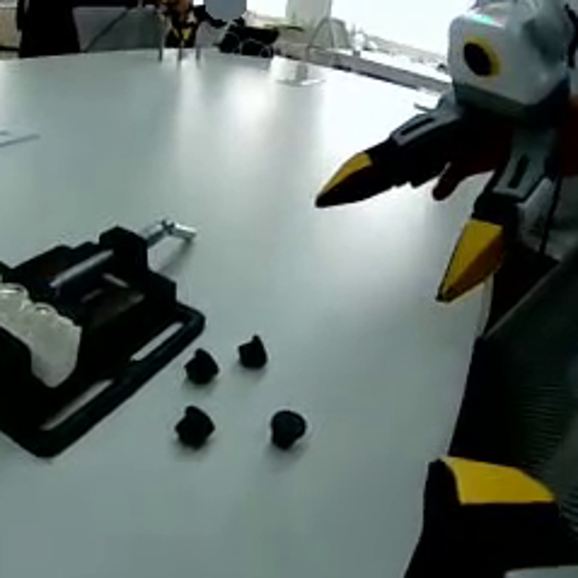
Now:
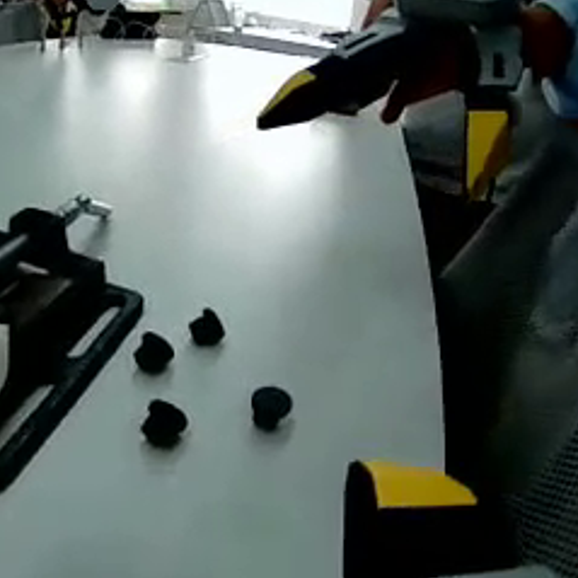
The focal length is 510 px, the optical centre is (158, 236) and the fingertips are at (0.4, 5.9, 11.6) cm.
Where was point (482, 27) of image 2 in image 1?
[522, 126]
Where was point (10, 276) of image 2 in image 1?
[94, 284]
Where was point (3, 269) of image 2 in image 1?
[88, 278]
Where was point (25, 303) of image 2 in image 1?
[102, 309]
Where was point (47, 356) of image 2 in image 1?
[113, 356]
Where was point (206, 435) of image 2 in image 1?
[232, 443]
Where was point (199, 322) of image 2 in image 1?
[247, 346]
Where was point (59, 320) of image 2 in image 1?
[127, 328]
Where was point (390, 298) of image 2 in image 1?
[437, 348]
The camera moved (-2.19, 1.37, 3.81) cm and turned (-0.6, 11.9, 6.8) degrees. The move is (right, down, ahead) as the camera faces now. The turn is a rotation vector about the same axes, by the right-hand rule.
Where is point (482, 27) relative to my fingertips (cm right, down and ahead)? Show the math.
Same point in image 1: (522, 126)
Lens distortion: too large to triangulate
Depth by eye ≈ 21.8 cm
Right of the camera ≈ 17.6 cm
Down from the camera ≈ -11.3 cm
From the fingertips = (right, down, depth) − fingertips = (17.6, -11.3, 21.8) − (0.4, 5.9, 11.6) = (17.2, -17.2, 10.2) cm
Between the fingers? no
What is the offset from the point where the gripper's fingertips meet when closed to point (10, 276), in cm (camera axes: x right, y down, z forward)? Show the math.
Same point in image 1: (94, 284)
Lens distortion: too large to triangulate
Depth by eye ≈ 26.7 cm
Right of the camera ≈ -7.9 cm
Down from the camera ≈ 2.2 cm
From the fingertips = (right, down, depth) − fingertips = (-7.9, 2.2, 26.7) − (0.4, 5.9, 11.6) = (-8.3, -3.7, 15.1) cm
Between the fingers? no
